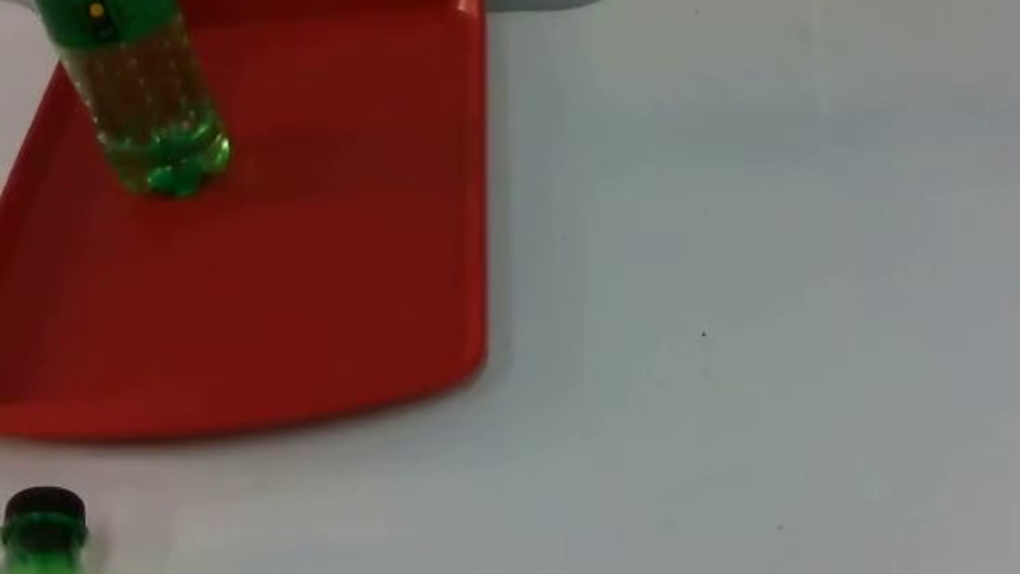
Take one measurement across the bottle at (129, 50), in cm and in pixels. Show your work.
True span ~ 5.9 cm
Opposite edges: (71, 76), (185, 26)
Span in pixels = sqrt((185 - 71)**2 + (76 - 26)**2) = 124 px
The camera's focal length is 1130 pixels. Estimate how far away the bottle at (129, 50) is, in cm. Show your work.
Distance = focal length * true span / span in pixels = 1130 * 5.9 / 124 = 53.8 cm
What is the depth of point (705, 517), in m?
0.46
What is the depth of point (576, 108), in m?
0.65
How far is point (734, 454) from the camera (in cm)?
48.3
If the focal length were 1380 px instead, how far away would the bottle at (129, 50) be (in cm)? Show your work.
Distance = focal length * true span / span in pixels = 1380 * 5.9 / 124 = 65.7 cm
